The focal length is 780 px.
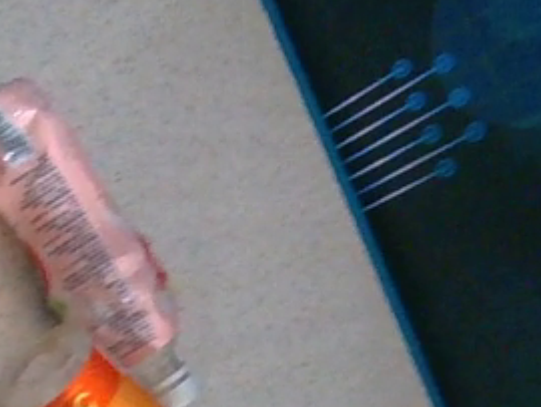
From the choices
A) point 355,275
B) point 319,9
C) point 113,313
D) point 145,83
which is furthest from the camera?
point 319,9

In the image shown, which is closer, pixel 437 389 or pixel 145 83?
pixel 145 83

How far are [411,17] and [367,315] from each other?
0.298 meters

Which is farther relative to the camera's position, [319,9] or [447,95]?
[319,9]

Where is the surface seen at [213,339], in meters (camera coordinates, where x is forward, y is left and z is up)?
(0.555, 0.041, -0.098)

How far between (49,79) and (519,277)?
46.9cm

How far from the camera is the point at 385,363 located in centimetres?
73.0

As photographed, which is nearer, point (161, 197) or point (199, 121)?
point (161, 197)

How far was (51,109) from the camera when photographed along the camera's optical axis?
16.92 inches

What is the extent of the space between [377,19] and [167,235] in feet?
1.264

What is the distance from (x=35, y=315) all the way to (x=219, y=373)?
15.6 centimetres

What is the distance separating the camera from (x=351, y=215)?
0.809 m

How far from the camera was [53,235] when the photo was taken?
419 mm

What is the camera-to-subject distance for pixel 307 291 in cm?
68.0

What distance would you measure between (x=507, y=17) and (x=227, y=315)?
39.5 centimetres

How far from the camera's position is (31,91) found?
428 mm

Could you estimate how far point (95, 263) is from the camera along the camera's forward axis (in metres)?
0.417

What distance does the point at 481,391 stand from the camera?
778 millimetres

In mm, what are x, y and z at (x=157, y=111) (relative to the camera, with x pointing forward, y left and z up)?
(627, 91, 73)

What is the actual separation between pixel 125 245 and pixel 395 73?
474mm

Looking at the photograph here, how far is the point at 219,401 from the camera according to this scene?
1.743 ft

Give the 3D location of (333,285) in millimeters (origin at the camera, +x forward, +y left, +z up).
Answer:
(718, -56, -75)

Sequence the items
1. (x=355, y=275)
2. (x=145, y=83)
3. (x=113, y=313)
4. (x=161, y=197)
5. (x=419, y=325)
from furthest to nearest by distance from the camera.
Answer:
(x=419, y=325), (x=355, y=275), (x=145, y=83), (x=161, y=197), (x=113, y=313)
